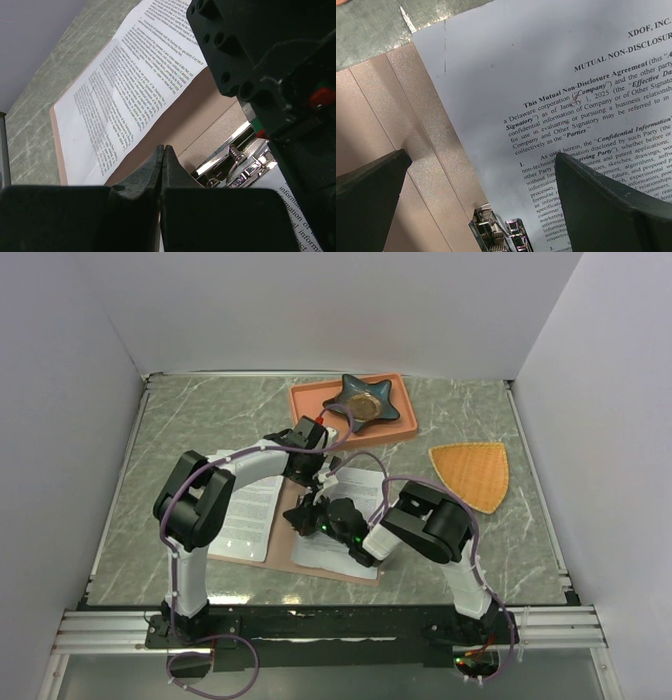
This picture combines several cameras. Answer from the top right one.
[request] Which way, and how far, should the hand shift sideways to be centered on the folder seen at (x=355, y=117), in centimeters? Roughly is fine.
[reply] left: 7cm
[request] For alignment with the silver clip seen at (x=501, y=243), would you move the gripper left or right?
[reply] right
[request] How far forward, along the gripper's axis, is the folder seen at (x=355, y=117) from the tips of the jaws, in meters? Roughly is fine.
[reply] 0.01m
